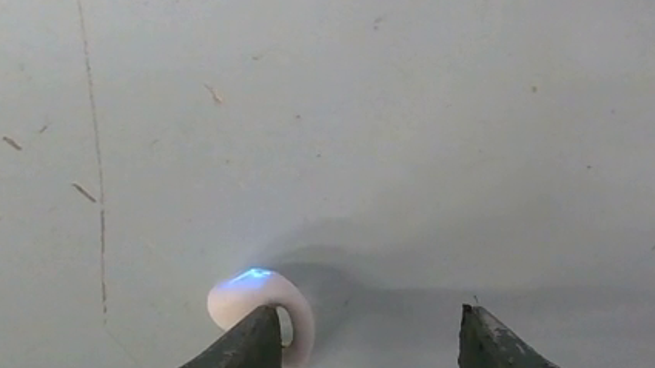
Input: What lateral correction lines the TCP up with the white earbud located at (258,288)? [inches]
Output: Just about 1.0 inches to the left.
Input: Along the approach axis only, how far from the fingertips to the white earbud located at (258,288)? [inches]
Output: 0.4 inches more.
